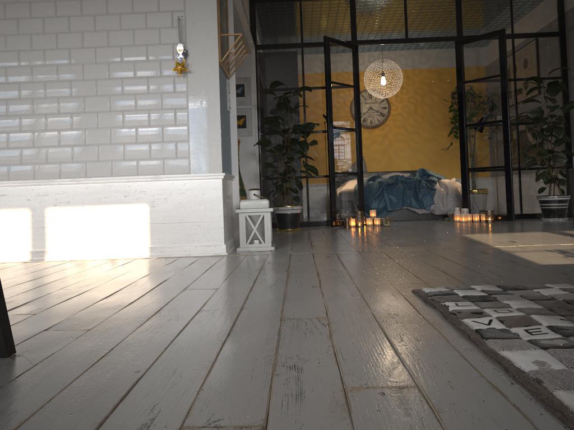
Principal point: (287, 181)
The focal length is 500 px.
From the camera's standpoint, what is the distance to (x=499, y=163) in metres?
6.00

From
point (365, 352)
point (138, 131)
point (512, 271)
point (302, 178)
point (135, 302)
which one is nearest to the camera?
point (365, 352)

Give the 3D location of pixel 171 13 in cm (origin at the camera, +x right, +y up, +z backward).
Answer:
(-84, 123, -364)

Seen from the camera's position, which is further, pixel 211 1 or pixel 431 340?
pixel 211 1

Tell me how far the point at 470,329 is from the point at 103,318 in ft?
4.08

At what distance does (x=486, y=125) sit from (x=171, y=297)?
16.8 feet

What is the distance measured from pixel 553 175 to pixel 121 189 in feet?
16.7

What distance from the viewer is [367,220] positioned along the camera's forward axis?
5981 millimetres

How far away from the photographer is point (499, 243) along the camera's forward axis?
371 centimetres

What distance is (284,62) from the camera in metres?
6.44

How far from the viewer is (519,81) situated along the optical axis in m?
6.36

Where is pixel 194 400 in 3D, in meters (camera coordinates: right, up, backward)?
(-0.19, -0.46, -1.04)

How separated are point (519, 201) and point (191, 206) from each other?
14.9ft

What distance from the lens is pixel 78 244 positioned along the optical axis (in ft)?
11.9

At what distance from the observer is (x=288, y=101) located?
595 centimetres

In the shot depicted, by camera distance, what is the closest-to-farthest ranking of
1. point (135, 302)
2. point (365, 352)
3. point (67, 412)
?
point (67, 412), point (365, 352), point (135, 302)

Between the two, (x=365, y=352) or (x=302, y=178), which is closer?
(x=365, y=352)

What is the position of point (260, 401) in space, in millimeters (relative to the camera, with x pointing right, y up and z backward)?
(-54, -455, -1023)

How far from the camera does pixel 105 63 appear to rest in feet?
12.0

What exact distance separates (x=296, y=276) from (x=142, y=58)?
2.09m

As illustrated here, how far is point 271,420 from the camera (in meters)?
0.93

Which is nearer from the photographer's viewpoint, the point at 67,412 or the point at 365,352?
the point at 67,412

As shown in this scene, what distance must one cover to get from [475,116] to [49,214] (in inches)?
195
